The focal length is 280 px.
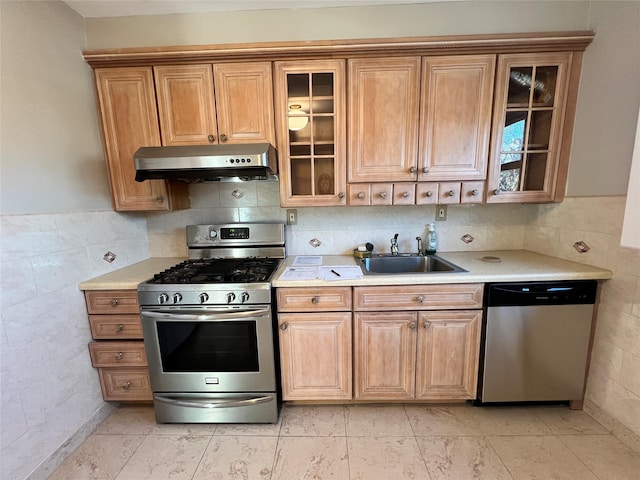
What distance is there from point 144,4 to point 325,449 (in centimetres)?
287

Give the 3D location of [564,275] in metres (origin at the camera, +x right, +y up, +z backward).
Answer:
(1.39, -0.20, -1.58)

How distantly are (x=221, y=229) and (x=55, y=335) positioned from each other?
1109mm

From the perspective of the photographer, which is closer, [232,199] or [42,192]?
[42,192]

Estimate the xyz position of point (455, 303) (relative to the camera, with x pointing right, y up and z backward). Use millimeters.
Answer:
(809, -379, -1649)

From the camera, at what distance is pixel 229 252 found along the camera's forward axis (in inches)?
85.4

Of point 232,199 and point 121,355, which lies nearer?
point 121,355

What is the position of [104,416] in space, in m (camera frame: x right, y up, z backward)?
(-1.40, -1.15, -1.80)

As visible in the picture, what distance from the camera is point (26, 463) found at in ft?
4.40

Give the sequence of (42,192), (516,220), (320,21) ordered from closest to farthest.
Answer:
(42,192)
(320,21)
(516,220)

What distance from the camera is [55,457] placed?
1470 mm

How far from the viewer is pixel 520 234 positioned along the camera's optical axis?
2182mm

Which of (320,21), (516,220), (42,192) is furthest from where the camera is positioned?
(516,220)

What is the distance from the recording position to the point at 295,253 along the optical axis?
226cm

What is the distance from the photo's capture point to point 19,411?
132cm

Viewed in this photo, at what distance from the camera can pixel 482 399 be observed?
173cm

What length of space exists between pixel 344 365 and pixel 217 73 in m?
2.00

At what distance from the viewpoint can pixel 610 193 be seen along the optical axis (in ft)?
5.14

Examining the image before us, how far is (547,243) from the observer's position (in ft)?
6.52

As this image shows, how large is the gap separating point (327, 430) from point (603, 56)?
8.86ft

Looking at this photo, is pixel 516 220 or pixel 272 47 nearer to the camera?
pixel 272 47

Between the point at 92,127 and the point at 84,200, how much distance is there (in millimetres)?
483

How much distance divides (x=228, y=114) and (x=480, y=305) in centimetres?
196
